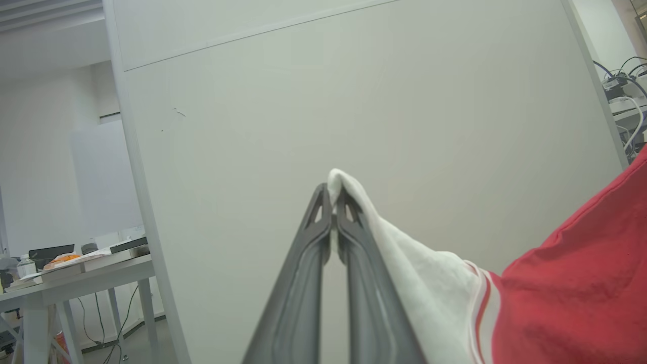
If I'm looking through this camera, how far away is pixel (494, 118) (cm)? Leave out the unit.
59.5
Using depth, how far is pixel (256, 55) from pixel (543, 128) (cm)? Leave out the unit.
73.1
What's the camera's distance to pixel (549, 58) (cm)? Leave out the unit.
60.9
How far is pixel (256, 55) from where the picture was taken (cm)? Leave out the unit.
60.3
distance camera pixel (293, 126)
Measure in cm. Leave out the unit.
59.0
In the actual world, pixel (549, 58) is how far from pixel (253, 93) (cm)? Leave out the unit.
75.6
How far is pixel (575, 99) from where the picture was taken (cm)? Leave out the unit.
60.0
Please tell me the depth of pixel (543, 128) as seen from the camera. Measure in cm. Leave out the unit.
59.3
